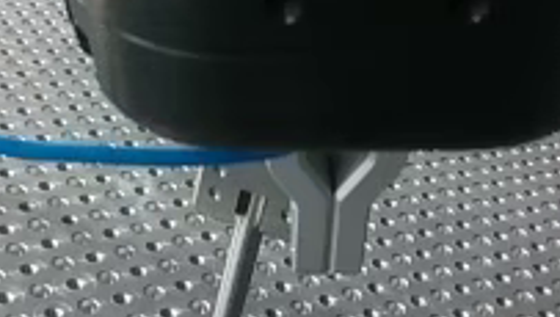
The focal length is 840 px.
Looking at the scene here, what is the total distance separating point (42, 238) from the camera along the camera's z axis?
1.161ft

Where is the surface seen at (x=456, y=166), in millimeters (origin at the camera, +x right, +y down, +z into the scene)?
(106, 5, 506)

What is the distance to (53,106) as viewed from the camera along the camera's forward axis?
1.499 feet

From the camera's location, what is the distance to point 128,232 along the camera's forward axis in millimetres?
372

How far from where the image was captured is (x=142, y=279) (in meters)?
0.34

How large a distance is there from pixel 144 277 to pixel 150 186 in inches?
2.82

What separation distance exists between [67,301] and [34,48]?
23.6 centimetres

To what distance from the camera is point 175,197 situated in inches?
15.99

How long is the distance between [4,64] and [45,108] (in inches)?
2.10

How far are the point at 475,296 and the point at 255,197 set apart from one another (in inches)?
8.38

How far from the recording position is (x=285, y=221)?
21.7cm

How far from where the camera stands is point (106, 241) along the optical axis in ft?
1.19

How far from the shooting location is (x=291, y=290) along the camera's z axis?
0.36 m

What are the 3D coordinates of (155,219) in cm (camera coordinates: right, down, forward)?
(-5.7, 2.8, 38.5)
